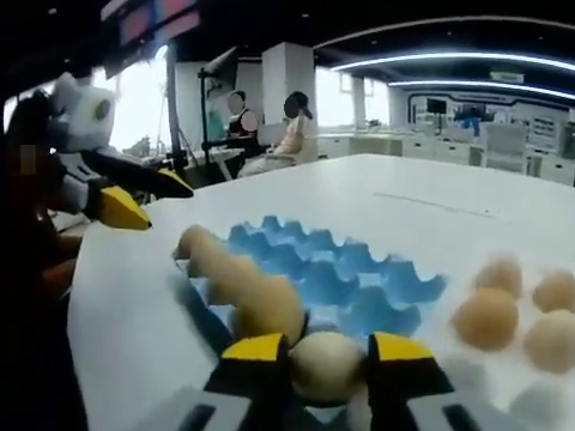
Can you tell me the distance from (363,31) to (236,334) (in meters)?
4.529

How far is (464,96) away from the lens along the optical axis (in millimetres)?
4909

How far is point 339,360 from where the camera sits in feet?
0.317

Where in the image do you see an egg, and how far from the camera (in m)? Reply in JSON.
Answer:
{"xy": [326, 366], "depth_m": 0.095}

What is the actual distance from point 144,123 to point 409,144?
12.994 feet

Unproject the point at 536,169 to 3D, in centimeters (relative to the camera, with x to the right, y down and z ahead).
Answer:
(233.0, -46.7, 148.2)

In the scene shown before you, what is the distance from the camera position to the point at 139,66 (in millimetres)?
3192

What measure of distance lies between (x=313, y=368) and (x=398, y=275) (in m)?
0.121

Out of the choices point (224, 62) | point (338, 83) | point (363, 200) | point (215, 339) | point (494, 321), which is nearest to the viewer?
point (494, 321)

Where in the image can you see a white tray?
[564,401]

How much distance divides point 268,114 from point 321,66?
201.6 cm

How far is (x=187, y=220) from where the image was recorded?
0.453 meters

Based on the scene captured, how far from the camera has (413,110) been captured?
224.86 inches

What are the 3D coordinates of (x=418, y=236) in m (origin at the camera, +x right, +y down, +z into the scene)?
(0.170, 0.028, 0.296)

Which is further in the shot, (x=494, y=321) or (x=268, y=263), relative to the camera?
(x=268, y=263)

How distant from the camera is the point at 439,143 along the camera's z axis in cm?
216.2

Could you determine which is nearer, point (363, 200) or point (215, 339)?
point (215, 339)

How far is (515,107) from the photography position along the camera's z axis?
4.152 m

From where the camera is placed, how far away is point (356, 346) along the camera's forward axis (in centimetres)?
10.5
